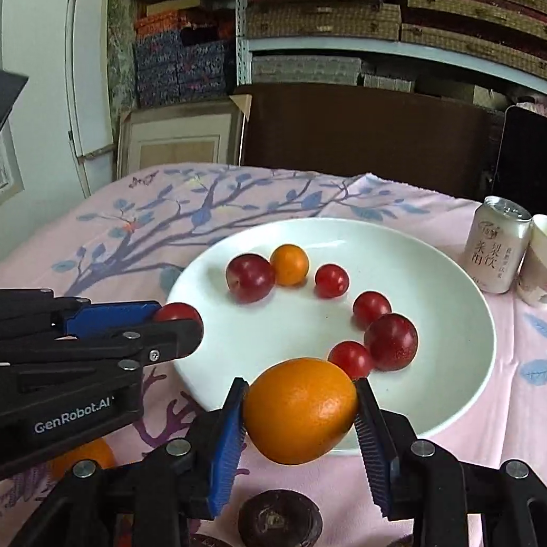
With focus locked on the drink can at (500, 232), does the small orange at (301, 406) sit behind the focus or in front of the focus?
In front of the focus.

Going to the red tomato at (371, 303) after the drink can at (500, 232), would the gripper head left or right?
Left.

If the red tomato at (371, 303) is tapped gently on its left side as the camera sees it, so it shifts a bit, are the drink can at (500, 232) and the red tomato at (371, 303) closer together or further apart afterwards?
Closer together.

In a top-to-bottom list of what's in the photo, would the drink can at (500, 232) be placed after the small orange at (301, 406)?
No.

